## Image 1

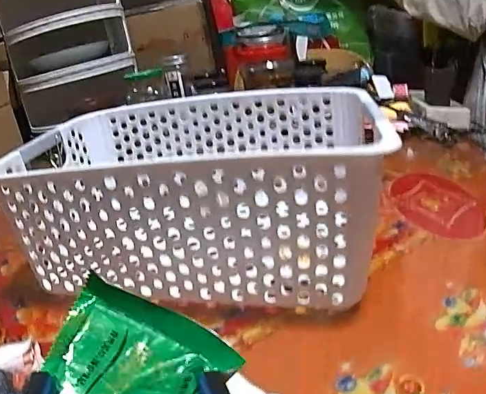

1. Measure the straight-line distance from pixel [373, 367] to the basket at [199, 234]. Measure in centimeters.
13.9 cm
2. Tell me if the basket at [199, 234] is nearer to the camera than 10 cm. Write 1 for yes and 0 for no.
0
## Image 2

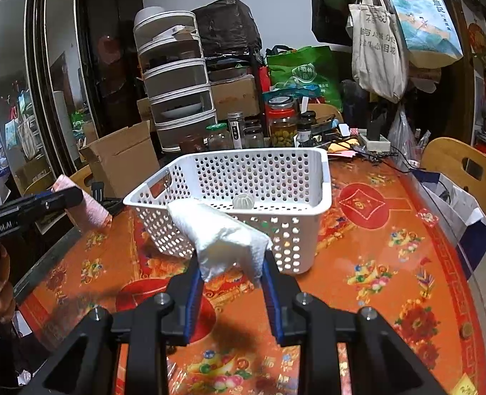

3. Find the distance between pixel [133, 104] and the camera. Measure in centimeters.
117.4 cm
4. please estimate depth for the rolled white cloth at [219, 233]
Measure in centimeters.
10.5 cm
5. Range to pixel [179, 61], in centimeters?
60.4 cm
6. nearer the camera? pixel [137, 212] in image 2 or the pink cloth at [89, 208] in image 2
the pink cloth at [89, 208] in image 2
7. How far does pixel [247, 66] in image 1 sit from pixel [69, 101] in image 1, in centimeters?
32.4 cm
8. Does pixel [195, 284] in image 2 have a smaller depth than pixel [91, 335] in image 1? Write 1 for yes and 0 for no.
1
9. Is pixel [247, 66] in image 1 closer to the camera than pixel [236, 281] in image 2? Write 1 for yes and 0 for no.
0
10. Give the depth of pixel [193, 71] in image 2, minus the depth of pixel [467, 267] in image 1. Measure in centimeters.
31.5 cm
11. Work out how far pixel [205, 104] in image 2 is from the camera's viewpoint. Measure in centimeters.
72.9 cm
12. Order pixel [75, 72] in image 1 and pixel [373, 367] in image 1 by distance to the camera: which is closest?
pixel [373, 367] in image 1
